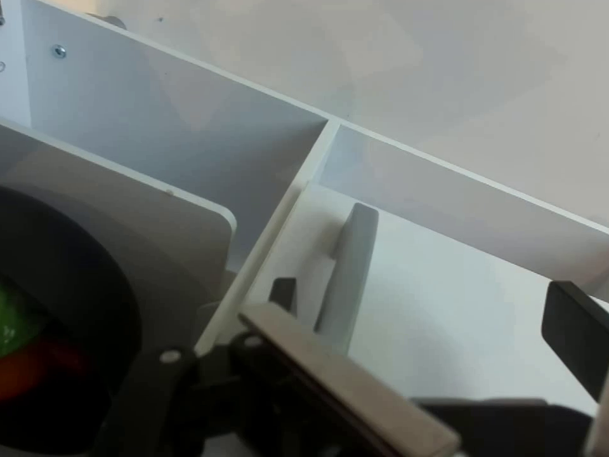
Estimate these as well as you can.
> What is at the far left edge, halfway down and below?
It is a dark, rounded container that looks like a pan or bowl.
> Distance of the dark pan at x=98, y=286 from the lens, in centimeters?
22.6 centimeters
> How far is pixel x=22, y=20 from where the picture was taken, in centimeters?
35.7 centimeters
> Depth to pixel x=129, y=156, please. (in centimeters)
40.5 centimeters
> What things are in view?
White compartments, a grey bar, a dark round container, green and red-orange items, gripper parts
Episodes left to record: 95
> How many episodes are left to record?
95 episodes
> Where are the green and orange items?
In the dark round container
